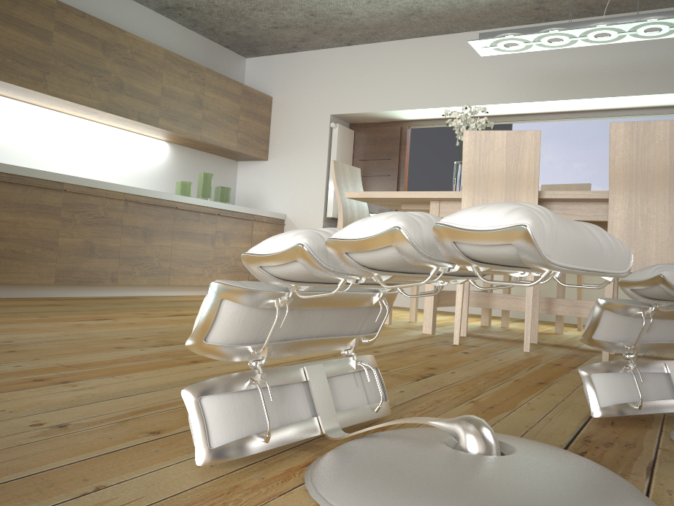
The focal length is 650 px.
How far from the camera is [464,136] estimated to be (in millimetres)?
3059

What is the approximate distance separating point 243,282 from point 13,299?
333 centimetres

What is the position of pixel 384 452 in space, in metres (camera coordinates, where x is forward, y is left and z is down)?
(1.02, -0.07, 0.31)

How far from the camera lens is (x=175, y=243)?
5113 mm

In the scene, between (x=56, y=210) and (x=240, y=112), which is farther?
(x=240, y=112)

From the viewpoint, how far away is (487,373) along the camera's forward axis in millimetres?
2244

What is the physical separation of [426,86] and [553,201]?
9.49 feet

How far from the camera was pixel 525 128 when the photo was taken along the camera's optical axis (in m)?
5.74

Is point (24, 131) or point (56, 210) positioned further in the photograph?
point (24, 131)

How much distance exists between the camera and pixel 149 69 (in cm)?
510

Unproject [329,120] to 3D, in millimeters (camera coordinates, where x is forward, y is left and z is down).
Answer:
(6238, 71, -1291)

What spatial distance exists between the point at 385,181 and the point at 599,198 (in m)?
3.48

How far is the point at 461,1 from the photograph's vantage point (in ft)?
16.3

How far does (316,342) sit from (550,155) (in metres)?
4.89

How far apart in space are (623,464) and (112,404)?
105cm

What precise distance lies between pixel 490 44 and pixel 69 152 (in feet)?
10.5

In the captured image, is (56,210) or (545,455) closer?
(545,455)

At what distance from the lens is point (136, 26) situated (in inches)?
214

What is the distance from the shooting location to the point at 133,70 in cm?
496

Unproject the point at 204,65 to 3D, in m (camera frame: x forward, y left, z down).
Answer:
(6.22, 1.28, -1.82)

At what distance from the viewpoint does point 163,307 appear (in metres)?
4.07

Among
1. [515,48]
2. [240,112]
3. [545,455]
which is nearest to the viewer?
[545,455]

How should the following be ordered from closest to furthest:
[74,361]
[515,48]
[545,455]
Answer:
[545,455] < [74,361] < [515,48]
